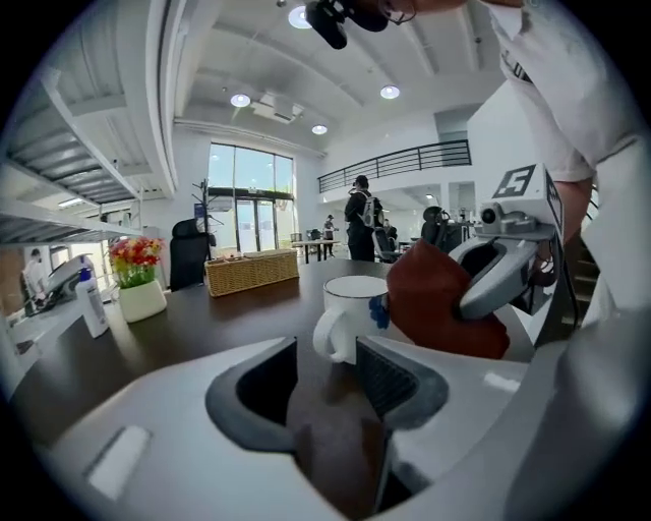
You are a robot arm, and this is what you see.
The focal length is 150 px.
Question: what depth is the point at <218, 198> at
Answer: Around 435.3 centimeters

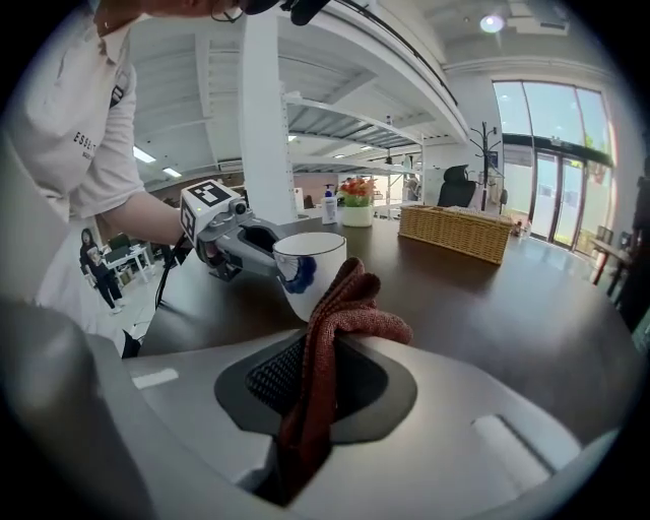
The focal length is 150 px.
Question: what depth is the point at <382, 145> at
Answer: Around 195.0 centimeters

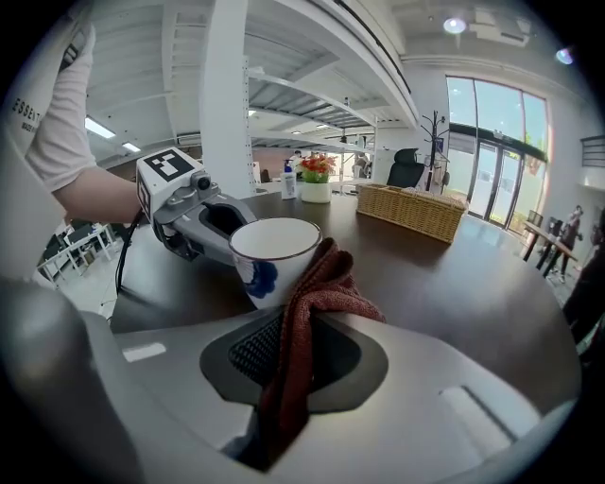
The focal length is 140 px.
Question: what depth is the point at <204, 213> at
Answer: Around 16.0 centimeters

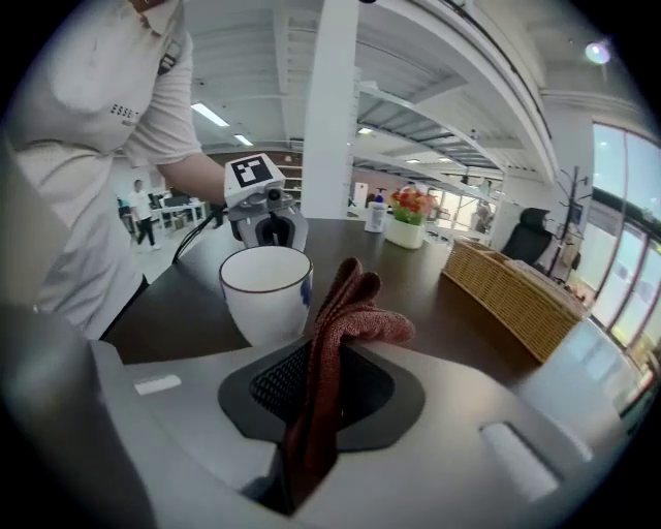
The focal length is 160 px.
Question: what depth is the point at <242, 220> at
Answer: Around 20.2 centimeters

